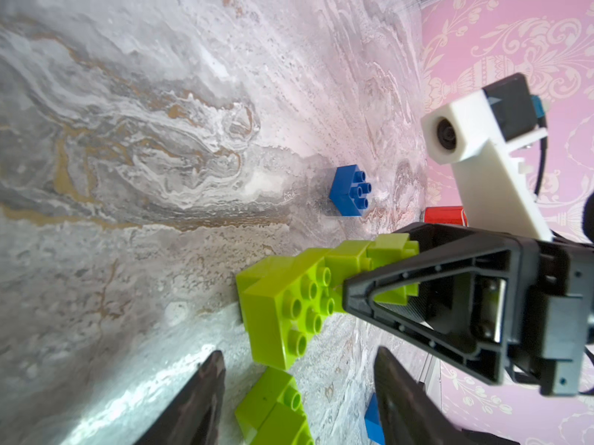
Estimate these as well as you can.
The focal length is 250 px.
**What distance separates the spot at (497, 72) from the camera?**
0.504 metres

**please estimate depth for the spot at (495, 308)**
0.115 metres

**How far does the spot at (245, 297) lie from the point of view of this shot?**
0.112 metres

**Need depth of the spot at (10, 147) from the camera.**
0.075 metres

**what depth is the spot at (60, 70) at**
0.084 metres

